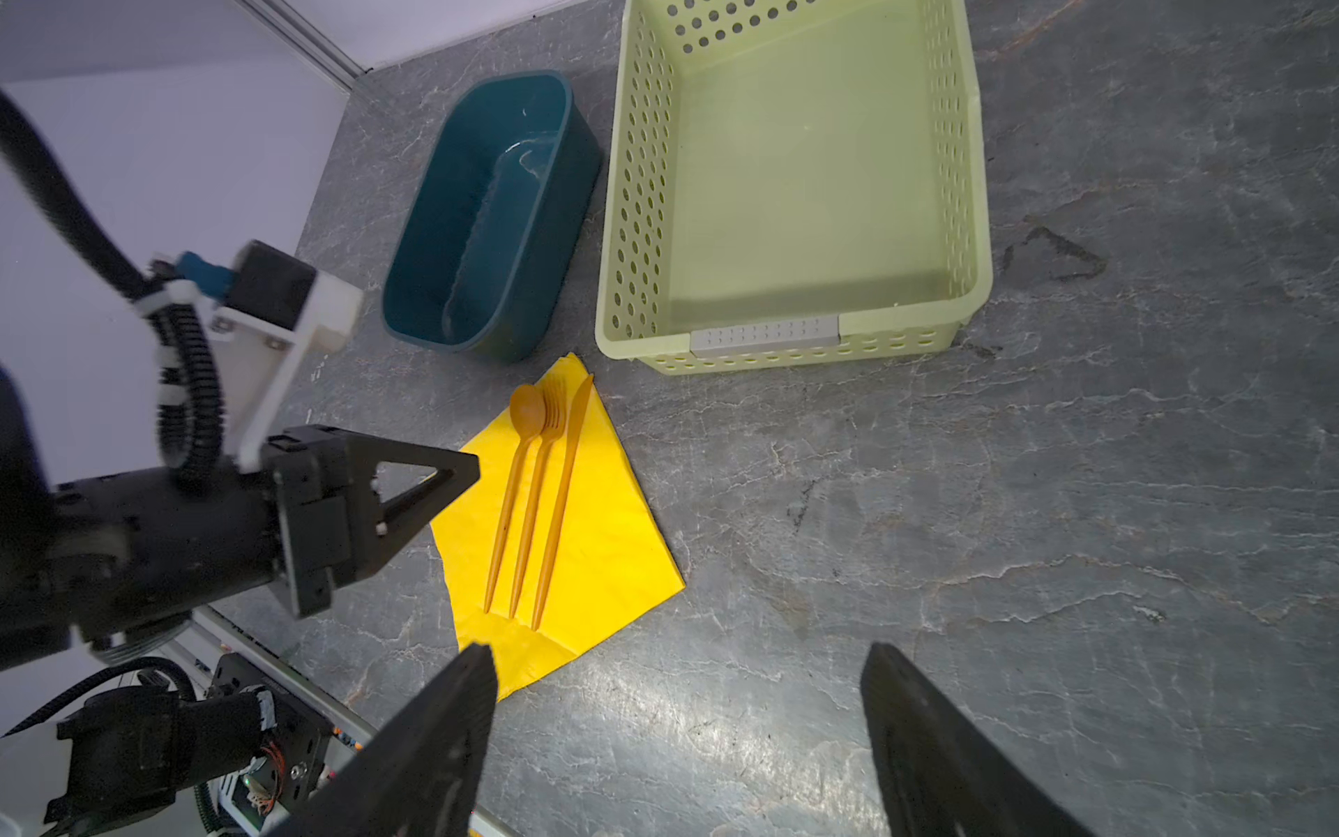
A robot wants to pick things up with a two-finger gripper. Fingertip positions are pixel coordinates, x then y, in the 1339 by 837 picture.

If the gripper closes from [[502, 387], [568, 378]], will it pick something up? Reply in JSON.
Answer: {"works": false, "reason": "slips"}

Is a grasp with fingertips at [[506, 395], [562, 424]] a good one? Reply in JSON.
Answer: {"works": false, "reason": "blocked"}

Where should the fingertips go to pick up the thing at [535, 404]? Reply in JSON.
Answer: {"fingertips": [[499, 412], [566, 406]]}

